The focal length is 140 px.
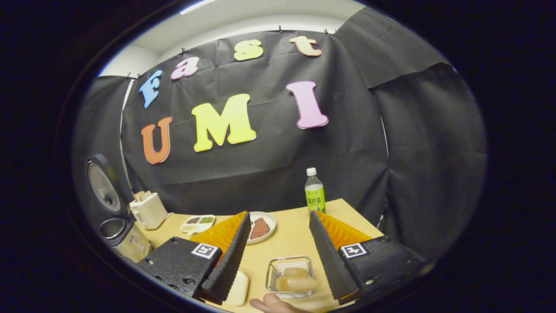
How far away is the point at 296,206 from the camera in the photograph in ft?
2.343

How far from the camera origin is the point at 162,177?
2.095 feet

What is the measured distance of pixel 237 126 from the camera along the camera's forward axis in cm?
70.0

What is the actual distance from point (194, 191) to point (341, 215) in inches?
29.58

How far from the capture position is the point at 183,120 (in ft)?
2.171

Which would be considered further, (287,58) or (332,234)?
(287,58)

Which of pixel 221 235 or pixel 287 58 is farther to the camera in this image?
pixel 287 58

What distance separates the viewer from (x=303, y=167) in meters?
0.702

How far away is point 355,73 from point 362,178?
0.767 meters

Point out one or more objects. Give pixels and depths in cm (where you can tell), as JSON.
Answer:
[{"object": "plate", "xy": [270, 221], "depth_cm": 47.0}, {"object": "white toaster", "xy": [148, 209]}, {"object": "cooker", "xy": [119, 234]}]

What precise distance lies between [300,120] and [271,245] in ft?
2.089

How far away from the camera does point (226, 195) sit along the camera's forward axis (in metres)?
0.693

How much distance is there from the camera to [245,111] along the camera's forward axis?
70.0 centimetres

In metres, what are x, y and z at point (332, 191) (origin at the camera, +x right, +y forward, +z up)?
(0.294, 0.706, -0.203)

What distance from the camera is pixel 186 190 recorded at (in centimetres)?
66.2

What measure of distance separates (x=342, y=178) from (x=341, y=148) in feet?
0.608

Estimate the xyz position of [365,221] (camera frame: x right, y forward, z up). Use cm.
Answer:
(29.1, 35.9, -23.9)
